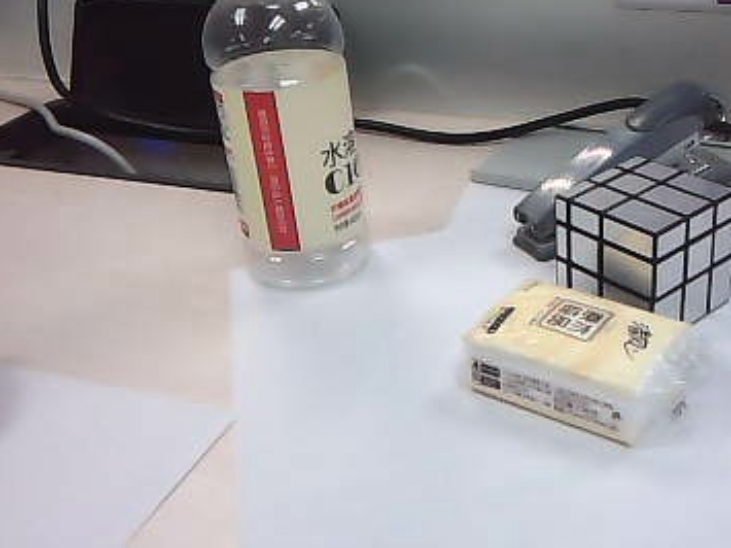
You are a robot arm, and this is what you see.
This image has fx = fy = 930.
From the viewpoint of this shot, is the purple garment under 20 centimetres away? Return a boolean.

purple garment not found

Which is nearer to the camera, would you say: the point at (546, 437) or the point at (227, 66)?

the point at (546, 437)

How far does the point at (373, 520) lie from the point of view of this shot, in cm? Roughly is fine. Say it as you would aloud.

thirty-four centimetres

